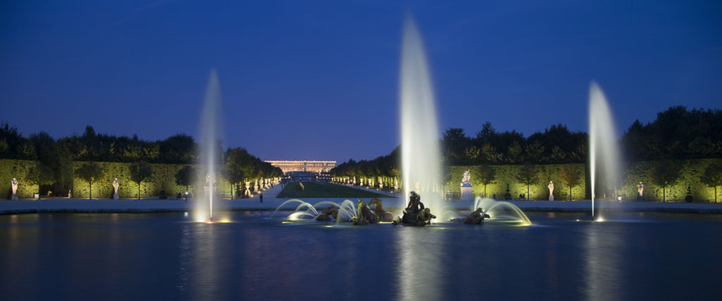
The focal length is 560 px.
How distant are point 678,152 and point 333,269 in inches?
1722

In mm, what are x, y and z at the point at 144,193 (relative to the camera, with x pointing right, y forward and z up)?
(-20472, 52625, -4074)

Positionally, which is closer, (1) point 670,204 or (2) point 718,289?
(2) point 718,289

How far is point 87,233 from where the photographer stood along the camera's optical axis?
794 inches

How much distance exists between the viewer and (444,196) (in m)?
53.8

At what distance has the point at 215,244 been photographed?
1725cm

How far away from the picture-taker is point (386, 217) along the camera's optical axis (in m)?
27.6

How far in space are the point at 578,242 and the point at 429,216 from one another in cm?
783

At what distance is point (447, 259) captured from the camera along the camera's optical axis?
1433cm

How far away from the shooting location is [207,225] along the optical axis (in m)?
23.9

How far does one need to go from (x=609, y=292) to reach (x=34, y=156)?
53239 millimetres

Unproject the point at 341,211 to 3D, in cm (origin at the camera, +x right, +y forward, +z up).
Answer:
(-97, 2789, -304)

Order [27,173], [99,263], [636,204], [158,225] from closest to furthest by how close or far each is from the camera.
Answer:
[99,263], [158,225], [636,204], [27,173]

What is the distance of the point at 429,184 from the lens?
2137 inches

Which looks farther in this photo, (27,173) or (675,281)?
(27,173)

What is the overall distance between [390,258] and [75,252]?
28.4 ft

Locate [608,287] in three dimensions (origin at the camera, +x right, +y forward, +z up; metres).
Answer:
(4.73, 10.62, -2.63)

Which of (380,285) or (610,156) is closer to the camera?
(380,285)

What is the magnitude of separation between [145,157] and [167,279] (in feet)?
155

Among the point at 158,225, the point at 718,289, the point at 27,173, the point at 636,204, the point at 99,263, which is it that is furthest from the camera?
the point at 27,173

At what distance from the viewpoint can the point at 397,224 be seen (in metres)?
25.3

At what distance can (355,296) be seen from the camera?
981cm

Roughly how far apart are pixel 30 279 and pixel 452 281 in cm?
854
